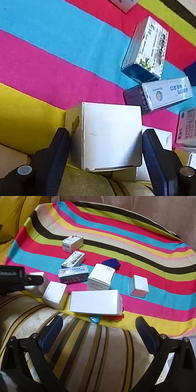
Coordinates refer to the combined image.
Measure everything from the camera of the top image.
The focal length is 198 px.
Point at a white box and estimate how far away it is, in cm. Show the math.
Pixel: (109, 136)
Edge pixels: (103, 172), (108, 104)
Size in pixels = √((108 − 103)² + (172 − 104)²) = 68 px
Real size ≈ 3.8 cm
Distance = focal length × real size ÷ size in pixels = 198 × 3.8 ÷ 68 = 11.1 cm
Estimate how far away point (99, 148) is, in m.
0.099
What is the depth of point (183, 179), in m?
0.071
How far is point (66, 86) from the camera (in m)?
0.163
